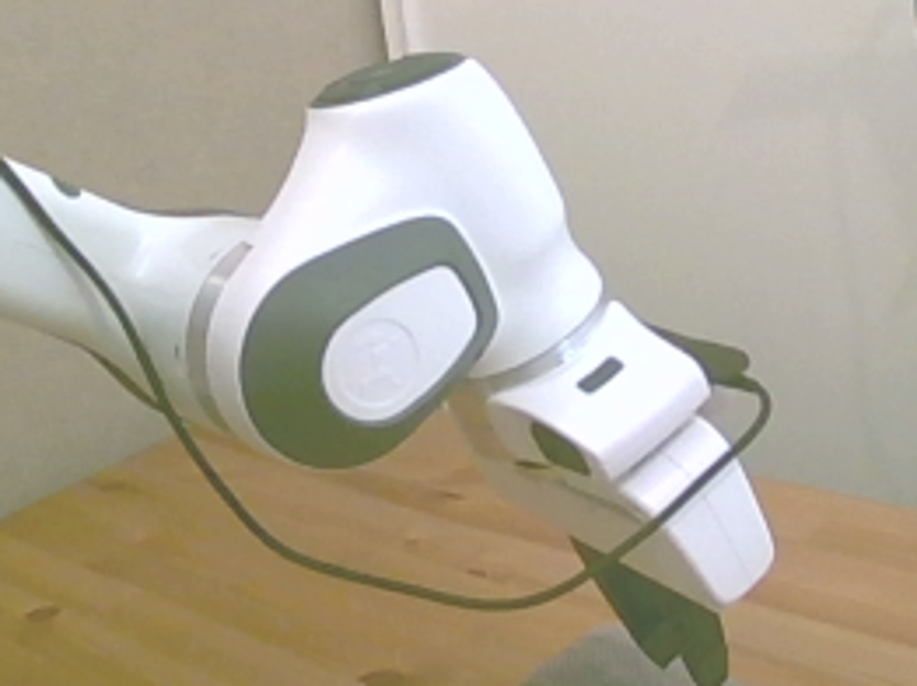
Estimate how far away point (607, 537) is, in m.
0.637
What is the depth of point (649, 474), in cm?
56.2
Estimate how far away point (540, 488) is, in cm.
67.2
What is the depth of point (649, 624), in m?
0.696
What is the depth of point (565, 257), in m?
0.588
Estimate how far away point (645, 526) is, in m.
0.592
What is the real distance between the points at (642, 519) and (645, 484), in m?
0.038
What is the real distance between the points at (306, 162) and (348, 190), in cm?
2.6
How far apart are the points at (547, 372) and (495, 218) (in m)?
0.072
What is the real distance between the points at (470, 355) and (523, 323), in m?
0.042
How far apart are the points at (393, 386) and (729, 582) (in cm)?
16.6
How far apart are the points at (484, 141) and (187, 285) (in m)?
0.134
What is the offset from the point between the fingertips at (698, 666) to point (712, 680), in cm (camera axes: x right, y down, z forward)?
0.4, 0.1, -2.0
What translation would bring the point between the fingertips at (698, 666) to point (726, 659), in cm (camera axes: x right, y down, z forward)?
1.1, -0.9, -1.8
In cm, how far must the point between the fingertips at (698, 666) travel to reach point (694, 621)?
5.3
